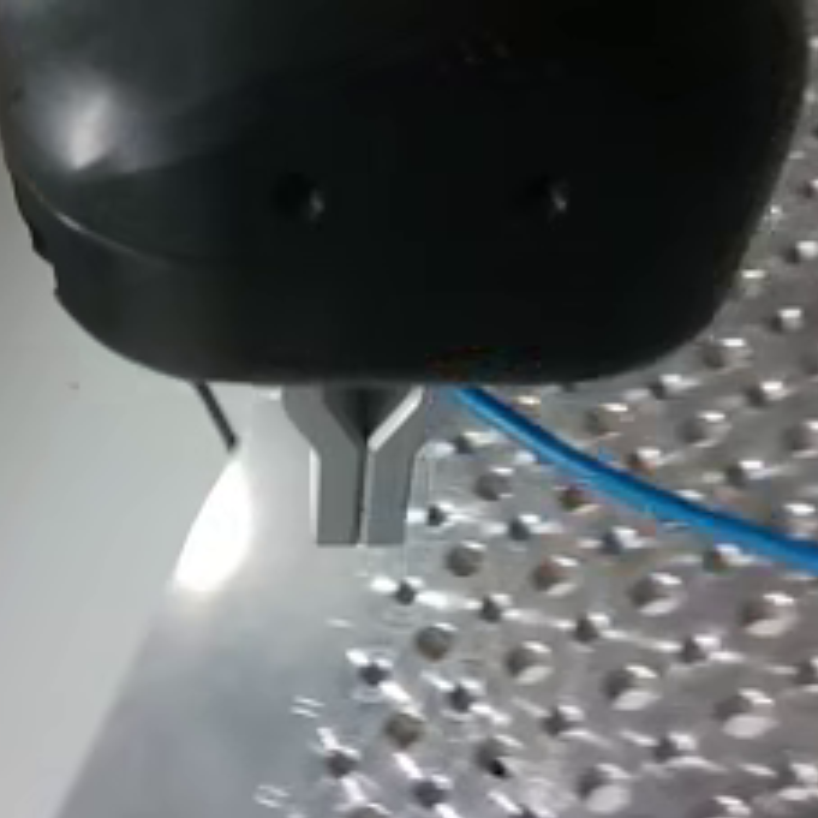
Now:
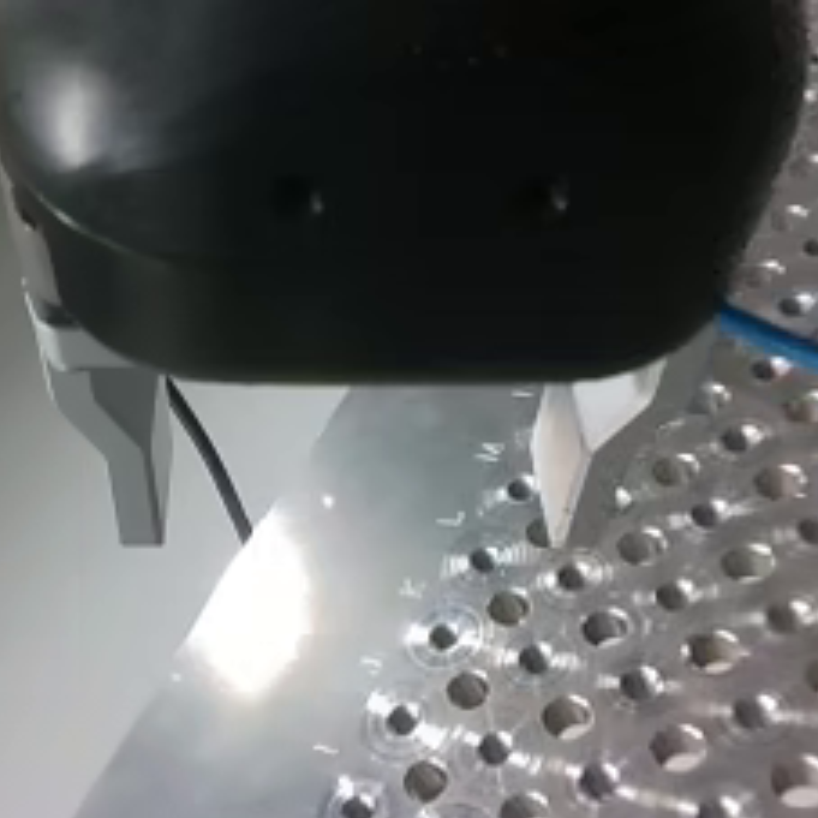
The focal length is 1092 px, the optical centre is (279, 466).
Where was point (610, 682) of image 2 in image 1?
[560, 626]
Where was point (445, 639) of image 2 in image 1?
[407, 595]
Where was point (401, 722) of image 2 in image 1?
[374, 675]
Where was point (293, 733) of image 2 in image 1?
[272, 691]
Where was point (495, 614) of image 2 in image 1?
[452, 567]
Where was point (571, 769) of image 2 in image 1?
[534, 711]
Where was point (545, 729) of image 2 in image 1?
[507, 674]
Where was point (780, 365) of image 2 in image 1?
hidden
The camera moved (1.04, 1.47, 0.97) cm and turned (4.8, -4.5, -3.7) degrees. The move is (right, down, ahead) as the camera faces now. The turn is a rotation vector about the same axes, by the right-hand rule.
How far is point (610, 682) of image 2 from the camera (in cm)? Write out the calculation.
Same point in image 1: (560, 626)
Lens distortion: small
Corrected for the turn = (560, 626) rotated by (-4.8, 4.5, 3.7) degrees = (645, 747)
Parallax in y = 747 - 682 = 65 px
Pixels from centre = 747 - 466 = 281 px
Depth = (focal length * move down - pixels from centre * move ahead) / parallax = (1092 * 1.47 - 281 * 0.97) / 65 = (1605.24 - 272.57) / 65 = 1332.67 / 65 = 20.5 cm
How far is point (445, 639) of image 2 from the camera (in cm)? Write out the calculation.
Same point in image 1: (407, 595)
Lens distortion: small
Corrected for the turn = (407, 595) rotated by (-4.8, 4.5, 3.7) degrees = (485, 702)
Parallax in y = 702 - 639 = 63 px
Pixels from centre = 702 - 466 = 236 px
Depth = (focal length * move down - pixels from centre * move ahead) / parallax = (1092 * 1.47 - 236 * 0.97) / 63 = (1605.24 - 228.92) / 63 = 1376.32 / 63 = 21.8 cm
